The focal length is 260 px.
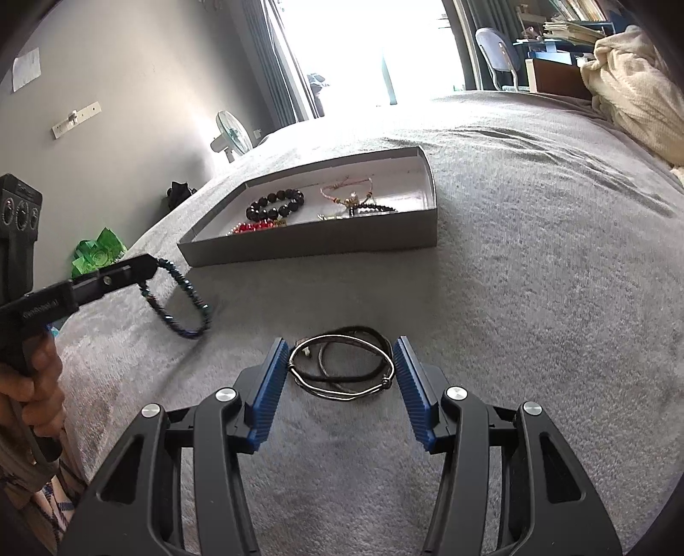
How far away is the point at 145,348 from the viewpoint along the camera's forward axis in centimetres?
19.5

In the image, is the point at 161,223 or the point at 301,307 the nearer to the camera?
the point at 301,307

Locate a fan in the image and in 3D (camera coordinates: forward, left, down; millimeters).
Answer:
[233, 134], at (1544, 744, -1028)

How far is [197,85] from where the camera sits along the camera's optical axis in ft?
4.612

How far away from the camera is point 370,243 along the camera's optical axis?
217mm

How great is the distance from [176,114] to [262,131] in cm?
102.4

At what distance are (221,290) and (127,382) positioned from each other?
132 millimetres

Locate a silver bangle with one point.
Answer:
(342,367)

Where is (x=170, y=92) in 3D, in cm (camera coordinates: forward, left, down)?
(121.2, 119.0, -133.3)

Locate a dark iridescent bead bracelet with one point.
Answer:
[179,299]

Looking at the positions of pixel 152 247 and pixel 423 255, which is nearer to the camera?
pixel 423 255

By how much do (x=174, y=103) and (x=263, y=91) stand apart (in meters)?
1.083

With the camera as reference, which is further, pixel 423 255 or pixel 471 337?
pixel 423 255

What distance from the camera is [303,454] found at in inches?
4.30

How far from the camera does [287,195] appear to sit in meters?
0.366

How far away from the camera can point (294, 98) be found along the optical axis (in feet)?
6.832

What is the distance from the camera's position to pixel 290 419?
125mm

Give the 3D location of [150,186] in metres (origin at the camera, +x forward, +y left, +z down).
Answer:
(1.251, 1.173, -0.588)

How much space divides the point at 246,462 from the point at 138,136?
6.033 feet

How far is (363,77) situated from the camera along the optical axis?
216.8 centimetres
